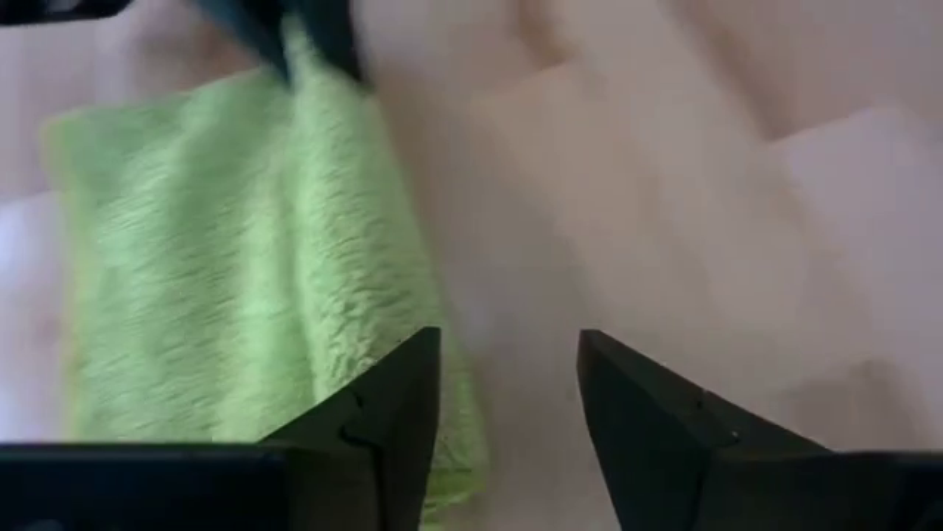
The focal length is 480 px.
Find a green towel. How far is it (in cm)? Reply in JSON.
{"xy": [254, 282], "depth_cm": 14.8}
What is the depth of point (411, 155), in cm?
15.8
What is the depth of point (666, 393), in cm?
7.5
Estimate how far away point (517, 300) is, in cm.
13.8
